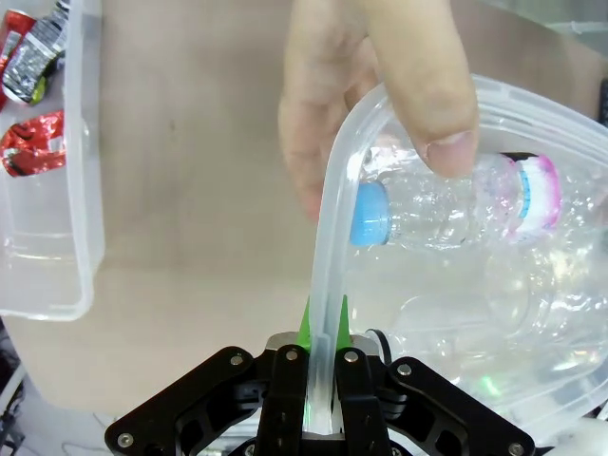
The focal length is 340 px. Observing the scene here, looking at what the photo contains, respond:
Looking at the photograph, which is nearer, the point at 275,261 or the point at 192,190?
the point at 192,190

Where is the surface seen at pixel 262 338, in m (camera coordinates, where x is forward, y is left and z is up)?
(0.420, 0.052, -0.133)

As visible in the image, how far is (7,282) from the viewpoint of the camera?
29.4 cm

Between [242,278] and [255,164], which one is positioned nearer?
[255,164]

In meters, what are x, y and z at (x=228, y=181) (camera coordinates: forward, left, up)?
(0.343, 0.077, 0.052)

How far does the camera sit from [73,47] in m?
0.193

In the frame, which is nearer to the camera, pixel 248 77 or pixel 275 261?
pixel 248 77

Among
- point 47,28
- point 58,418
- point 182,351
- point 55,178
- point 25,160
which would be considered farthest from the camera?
point 58,418

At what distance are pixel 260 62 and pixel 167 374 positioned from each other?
0.408 meters

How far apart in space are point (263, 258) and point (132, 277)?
0.517 feet

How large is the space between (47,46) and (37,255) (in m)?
0.248

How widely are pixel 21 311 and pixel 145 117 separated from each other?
237mm

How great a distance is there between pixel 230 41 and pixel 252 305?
0.956 ft

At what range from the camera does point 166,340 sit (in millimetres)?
403

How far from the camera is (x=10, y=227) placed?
0.317 m

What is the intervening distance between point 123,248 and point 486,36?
485 millimetres

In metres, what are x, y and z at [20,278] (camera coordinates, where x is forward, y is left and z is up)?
(0.310, 0.340, -0.055)

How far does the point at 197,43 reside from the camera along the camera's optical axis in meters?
0.286

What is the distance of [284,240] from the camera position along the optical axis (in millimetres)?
375

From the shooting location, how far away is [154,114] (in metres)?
0.306

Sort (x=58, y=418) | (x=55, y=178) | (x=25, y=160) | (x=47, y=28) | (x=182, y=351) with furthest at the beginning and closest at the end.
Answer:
(x=58, y=418) > (x=182, y=351) > (x=55, y=178) > (x=25, y=160) > (x=47, y=28)

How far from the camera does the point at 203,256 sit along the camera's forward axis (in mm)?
368

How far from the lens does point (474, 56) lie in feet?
1.063
